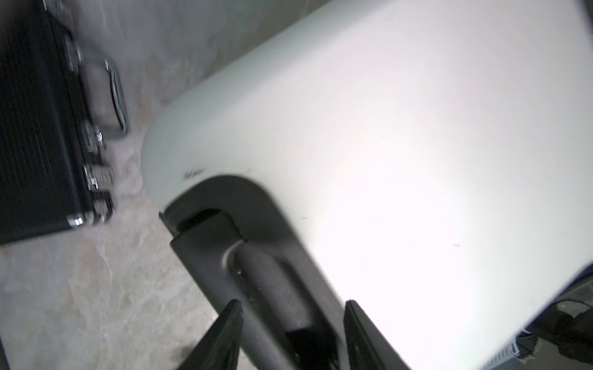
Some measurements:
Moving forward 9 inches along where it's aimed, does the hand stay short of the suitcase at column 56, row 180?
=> Nope.
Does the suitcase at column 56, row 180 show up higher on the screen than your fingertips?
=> Yep.
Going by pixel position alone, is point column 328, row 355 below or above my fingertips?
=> Point column 328, row 355 appears below the fingertips in the frame.
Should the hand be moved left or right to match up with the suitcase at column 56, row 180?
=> Should be left.
